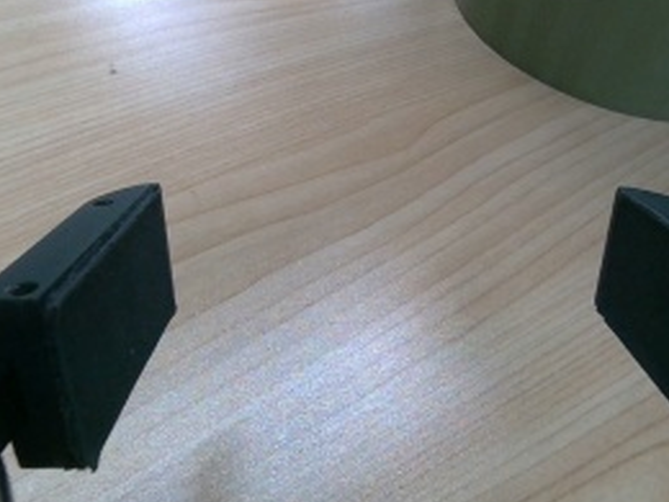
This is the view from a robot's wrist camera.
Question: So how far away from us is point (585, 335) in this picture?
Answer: I'd estimate 15.8 cm.

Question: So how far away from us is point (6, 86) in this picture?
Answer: I'd estimate 20.3 cm.

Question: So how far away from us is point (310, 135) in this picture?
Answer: I'd estimate 19.8 cm.

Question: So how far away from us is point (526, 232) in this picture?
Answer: I'd estimate 17.8 cm.

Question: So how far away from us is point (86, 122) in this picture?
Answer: I'd estimate 19.5 cm.

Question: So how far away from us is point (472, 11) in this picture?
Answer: I'd estimate 24.0 cm.

